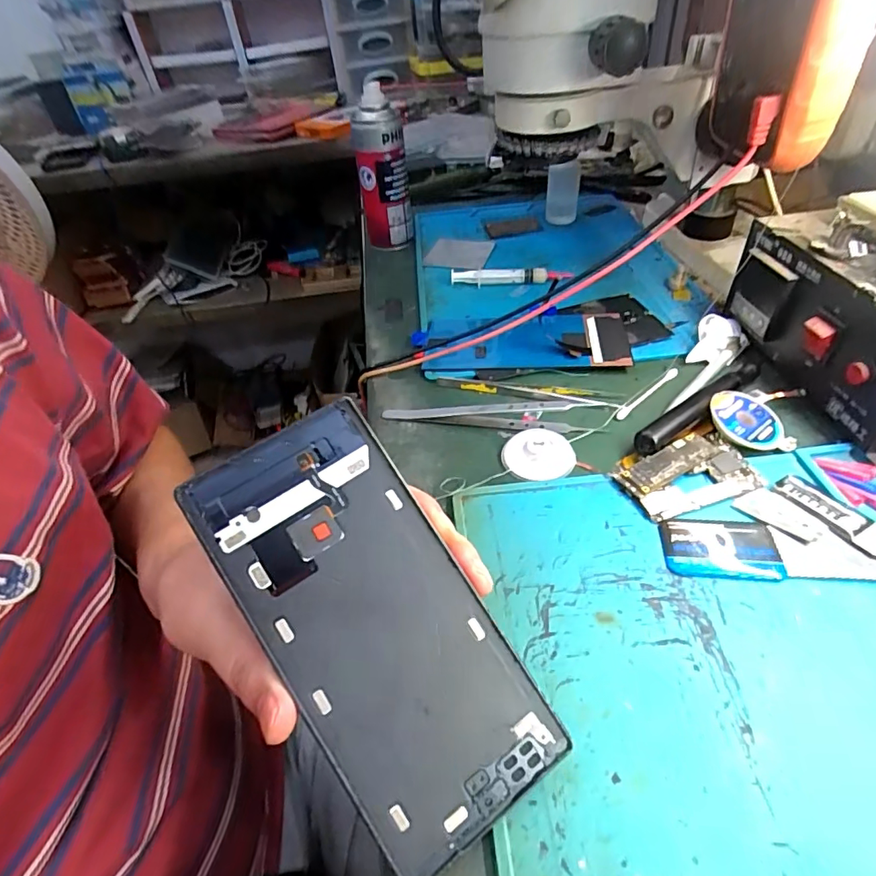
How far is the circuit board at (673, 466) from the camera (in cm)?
29.9
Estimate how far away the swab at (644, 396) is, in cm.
36.1
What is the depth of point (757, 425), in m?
0.32
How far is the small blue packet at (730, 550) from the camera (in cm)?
26.4
